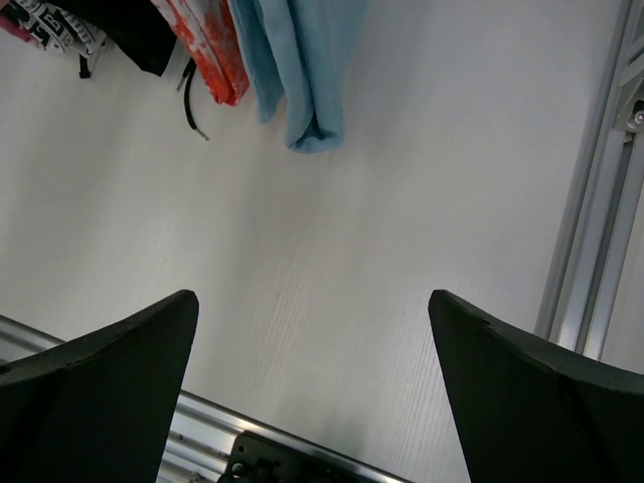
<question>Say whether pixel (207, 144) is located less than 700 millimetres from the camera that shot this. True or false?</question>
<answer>true</answer>
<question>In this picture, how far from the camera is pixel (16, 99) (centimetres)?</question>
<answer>48.8 centimetres</answer>
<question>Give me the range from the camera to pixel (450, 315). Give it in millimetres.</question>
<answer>129 millimetres</answer>
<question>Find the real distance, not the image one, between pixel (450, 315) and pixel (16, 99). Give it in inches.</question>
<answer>23.3 inches</answer>
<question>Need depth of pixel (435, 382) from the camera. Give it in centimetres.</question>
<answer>38.9 centimetres</answer>
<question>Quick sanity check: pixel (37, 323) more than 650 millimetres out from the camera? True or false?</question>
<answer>false</answer>
